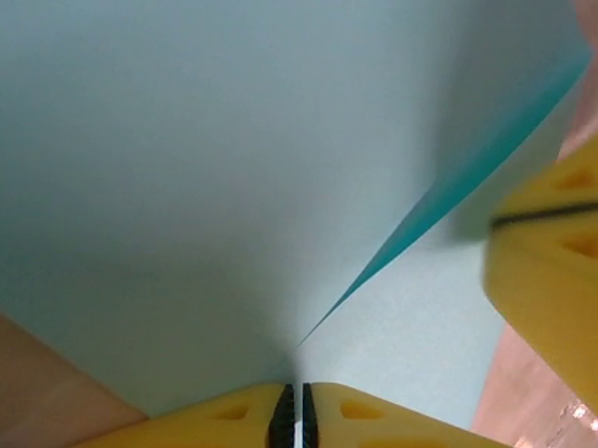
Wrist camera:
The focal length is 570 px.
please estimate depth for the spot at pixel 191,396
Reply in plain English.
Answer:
In camera coordinates, the spot at pixel 191,396 has a depth of 8.1cm.
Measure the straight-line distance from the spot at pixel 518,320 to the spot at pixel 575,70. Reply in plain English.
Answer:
The vector from the spot at pixel 518,320 to the spot at pixel 575,70 has a length of 5.7cm.
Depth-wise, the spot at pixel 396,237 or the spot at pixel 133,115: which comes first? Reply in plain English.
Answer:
Looking at the spot at pixel 396,237 and the spot at pixel 133,115, what sits nearer the lens is the spot at pixel 133,115.
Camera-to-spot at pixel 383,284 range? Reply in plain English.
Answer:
The distance from the camera to the spot at pixel 383,284 is 10.1cm.
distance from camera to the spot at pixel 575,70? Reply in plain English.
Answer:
From the look of it, the spot at pixel 575,70 is 11.7cm from the camera.
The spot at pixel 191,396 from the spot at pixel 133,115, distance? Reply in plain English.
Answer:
A straight line from the spot at pixel 191,396 to the spot at pixel 133,115 would be 4.1cm long.
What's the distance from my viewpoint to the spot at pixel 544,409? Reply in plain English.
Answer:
The spot at pixel 544,409 lies at roughly 18.4cm from the camera.
